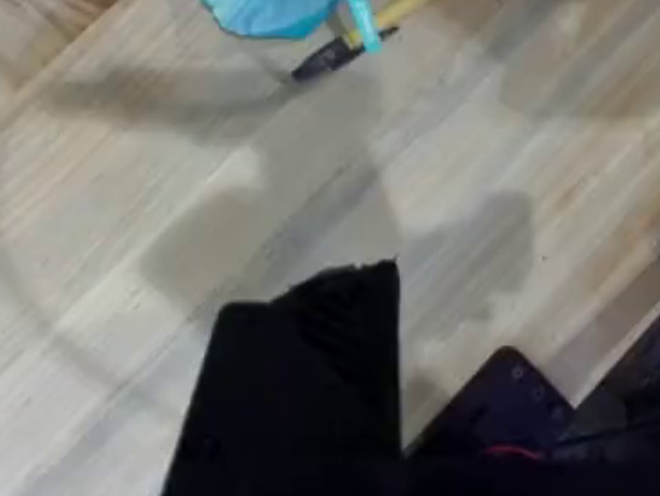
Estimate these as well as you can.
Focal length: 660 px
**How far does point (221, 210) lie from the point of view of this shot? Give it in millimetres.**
363 mm

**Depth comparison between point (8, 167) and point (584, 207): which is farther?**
Point (584, 207)

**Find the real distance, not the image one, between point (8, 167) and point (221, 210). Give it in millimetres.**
103 mm

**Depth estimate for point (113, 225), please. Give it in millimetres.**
354 mm

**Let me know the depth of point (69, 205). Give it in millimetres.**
349 mm

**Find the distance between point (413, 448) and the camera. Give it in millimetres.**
402 mm

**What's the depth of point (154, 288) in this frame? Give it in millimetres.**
363 mm

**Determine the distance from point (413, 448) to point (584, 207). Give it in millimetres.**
184 mm

